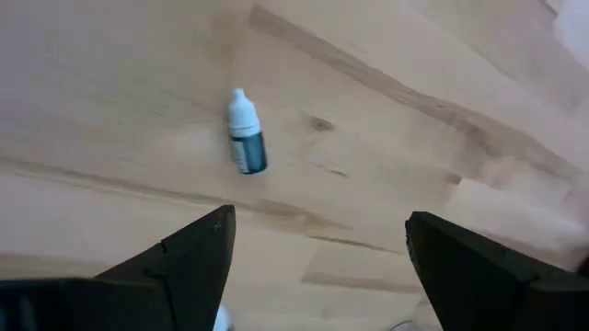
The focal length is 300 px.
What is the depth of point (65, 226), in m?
0.175
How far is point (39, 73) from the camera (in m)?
0.145
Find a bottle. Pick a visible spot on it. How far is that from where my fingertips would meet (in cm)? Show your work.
Where the fingertips would meet: pixel (324, 220), depth ≈ 11.0 cm
Bottle: pixel (246, 136), depth ≈ 17.6 cm
Ahead = object depth − fingertip depth = 17.6 − 11.0 = 6.6 cm
Right of the fingertips ≈ -4.0 cm
Down from the fingertips ≈ -3.8 cm
Straight-line distance = √(ahead² + right² + down²) = √(6.6² + (-4.0)² + (-3.8)²) = 8.6 cm
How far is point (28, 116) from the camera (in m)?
0.149
